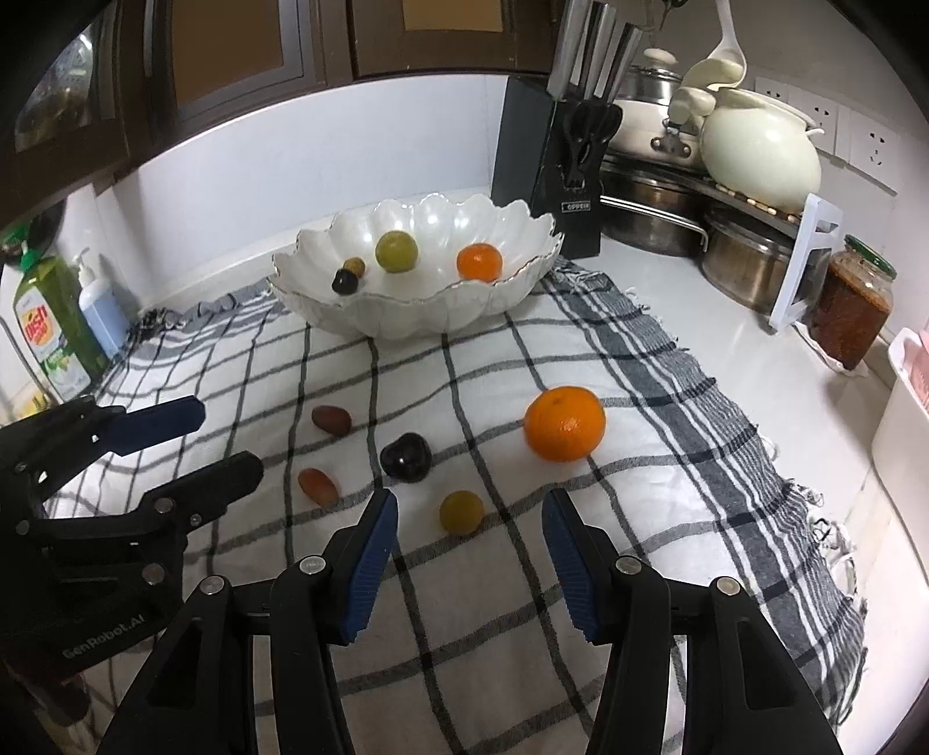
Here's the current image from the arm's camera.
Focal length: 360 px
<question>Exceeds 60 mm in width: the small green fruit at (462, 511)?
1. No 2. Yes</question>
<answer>1</answer>
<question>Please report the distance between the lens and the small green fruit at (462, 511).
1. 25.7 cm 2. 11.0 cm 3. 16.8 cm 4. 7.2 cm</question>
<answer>3</answer>
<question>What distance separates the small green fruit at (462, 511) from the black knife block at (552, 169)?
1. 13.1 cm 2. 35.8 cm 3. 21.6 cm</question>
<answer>2</answer>
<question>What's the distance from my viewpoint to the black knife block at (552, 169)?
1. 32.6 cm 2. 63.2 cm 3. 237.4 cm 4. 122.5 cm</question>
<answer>1</answer>
